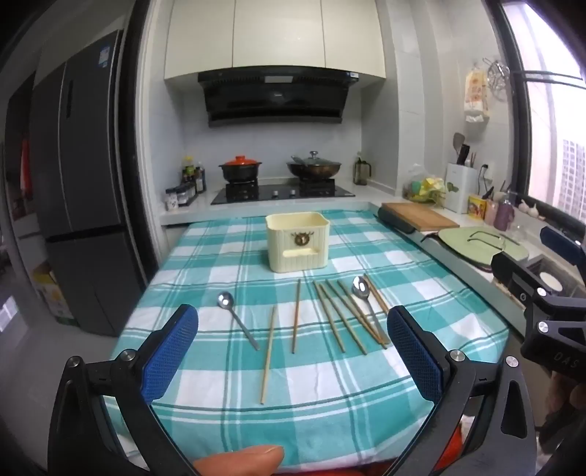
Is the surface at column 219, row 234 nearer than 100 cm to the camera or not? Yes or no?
Yes.
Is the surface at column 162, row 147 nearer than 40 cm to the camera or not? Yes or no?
No.
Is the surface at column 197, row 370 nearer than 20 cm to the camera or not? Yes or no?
No.
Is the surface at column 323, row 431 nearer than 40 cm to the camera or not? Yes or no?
Yes.
